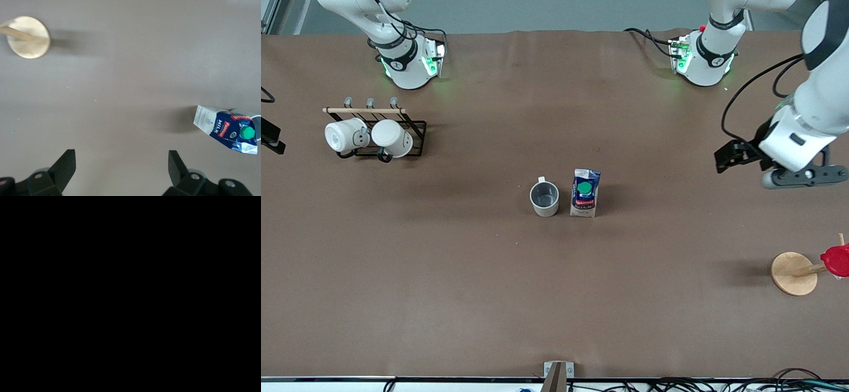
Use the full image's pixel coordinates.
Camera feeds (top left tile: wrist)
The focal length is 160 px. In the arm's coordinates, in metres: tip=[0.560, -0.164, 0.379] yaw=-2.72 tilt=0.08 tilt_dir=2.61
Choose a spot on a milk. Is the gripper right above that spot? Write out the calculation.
Milk: pixel (227, 130)
Where the gripper would land: (124, 101)
Offset right in the image ≈ 0.270 m
Offset up in the image ≈ -0.061 m
Image right, in the arm's axes = (cos(yaw), sin(yaw)) = (cos(-2.72), sin(-2.72)) = (-0.912, -0.409)
Image up, in the arm's axes = (-sin(yaw), cos(yaw)) = (0.409, -0.912)
Move = offset right × image right + offset up × image up = 0.270 × (-0.912, -0.409) + (-0.061) × (0.409, -0.912) = (-0.271, -0.055) m
Goal = tip + move = (0.560, -0.164) + (-0.271, -0.055) = (0.289, -0.219) m
Length of the move = √((-0.271)² + (-0.055)²) = 0.277 m
Lined up (within 0.02 m)? 0.277 ≥ 0.02, so no
